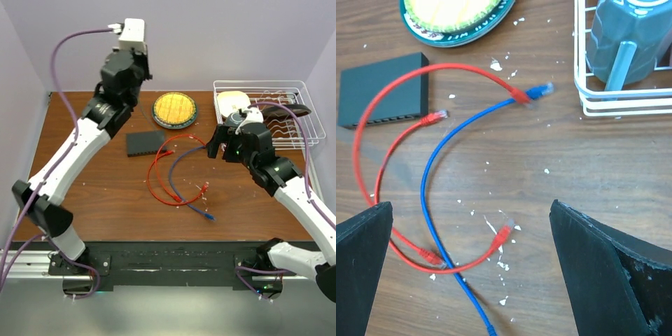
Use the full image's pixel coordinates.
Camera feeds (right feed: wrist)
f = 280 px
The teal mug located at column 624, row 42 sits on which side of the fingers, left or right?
right
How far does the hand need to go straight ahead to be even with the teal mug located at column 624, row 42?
17.3 cm
